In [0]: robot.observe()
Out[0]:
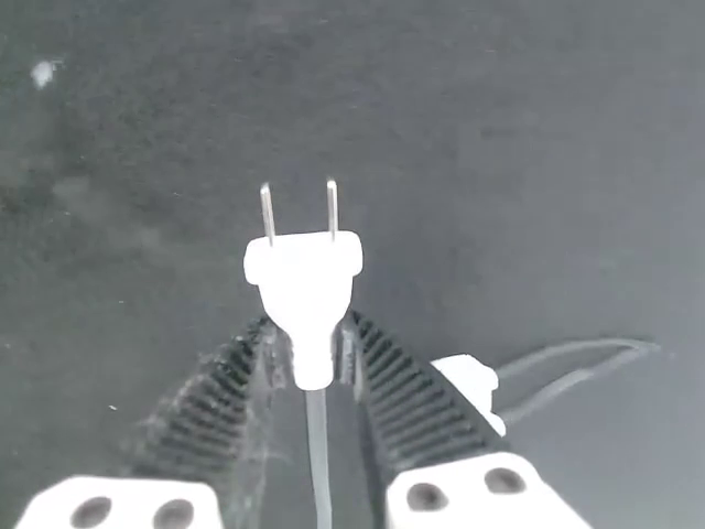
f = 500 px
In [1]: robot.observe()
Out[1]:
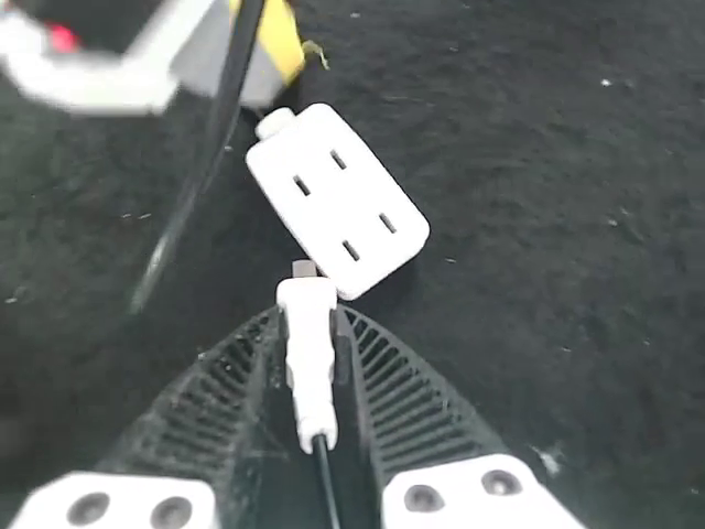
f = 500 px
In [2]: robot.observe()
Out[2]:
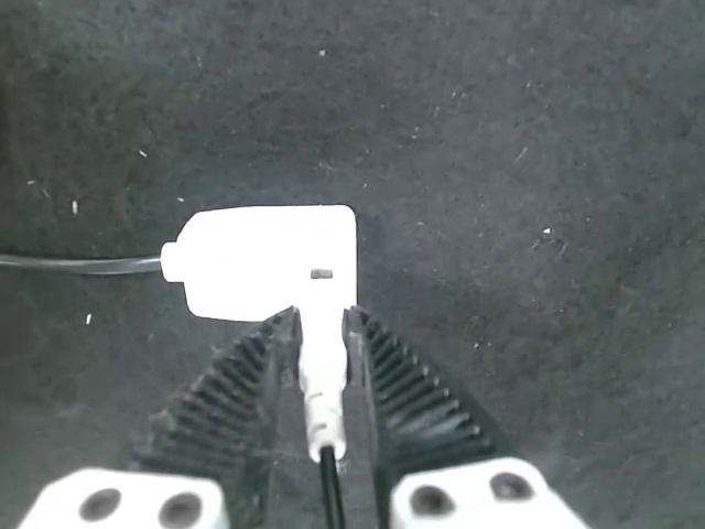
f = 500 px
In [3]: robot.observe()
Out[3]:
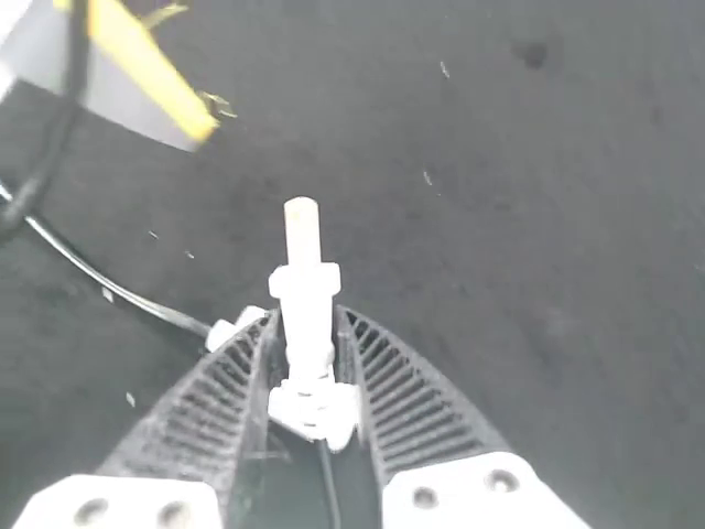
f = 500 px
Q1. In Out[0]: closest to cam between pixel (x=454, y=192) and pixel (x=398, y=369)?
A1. Of pixel (x=454, y=192) and pixel (x=398, y=369), the shallower in depth is pixel (x=398, y=369).

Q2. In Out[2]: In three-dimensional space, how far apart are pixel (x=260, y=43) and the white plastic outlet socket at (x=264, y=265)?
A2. The segment joining pixel (x=260, y=43) and the white plastic outlet socket at (x=264, y=265) has a length of 57 mm.

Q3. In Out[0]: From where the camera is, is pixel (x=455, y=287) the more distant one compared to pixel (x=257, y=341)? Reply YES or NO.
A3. YES

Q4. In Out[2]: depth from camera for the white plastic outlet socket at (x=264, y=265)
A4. The depth of the white plastic outlet socket at (x=264, y=265) is 139 mm.

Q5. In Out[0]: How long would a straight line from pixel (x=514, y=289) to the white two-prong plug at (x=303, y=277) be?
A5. The real-world distance between pixel (x=514, y=289) and the white two-prong plug at (x=303, y=277) is approximately 189 mm.

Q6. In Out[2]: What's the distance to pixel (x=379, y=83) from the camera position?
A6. The range from the camera to pixel (x=379, y=83) is 127 mm.

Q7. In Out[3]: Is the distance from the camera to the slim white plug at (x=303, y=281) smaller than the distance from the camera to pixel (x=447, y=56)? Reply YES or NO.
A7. YES

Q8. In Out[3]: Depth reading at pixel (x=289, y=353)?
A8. The depth at pixel (x=289, y=353) is 122 mm.

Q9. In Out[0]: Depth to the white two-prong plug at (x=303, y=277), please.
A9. The z-distance from the camera to the white two-prong plug at (x=303, y=277) is 112 mm.

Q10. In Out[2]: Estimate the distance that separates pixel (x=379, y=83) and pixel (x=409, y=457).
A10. Measured point to point, pixel (x=379, y=83) and pixel (x=409, y=457) are 89 mm apart.

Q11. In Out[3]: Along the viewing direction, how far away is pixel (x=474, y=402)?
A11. From where the picture was taken, pixel (x=474, y=402) is about 188 mm away.

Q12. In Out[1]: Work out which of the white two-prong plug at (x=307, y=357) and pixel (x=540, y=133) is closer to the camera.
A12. Out of the white two-prong plug at (x=307, y=357) and pixel (x=540, y=133), closest to the camera is the white two-prong plug at (x=307, y=357).

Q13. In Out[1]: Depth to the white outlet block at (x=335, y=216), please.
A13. The white outlet block at (x=335, y=216) is at a depth of 135 mm.

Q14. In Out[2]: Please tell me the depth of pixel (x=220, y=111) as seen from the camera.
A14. The range from the camera to pixel (x=220, y=111) is 131 mm.

